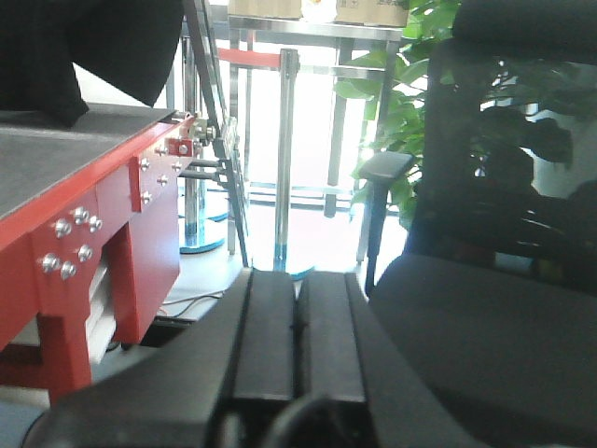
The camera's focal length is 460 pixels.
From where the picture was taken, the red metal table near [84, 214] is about 50.6 cm away.
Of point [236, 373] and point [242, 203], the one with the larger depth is point [242, 203].
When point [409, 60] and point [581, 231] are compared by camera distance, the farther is point [409, 60].
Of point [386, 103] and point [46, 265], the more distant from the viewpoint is point [386, 103].
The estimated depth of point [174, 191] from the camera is 89.1 cm.
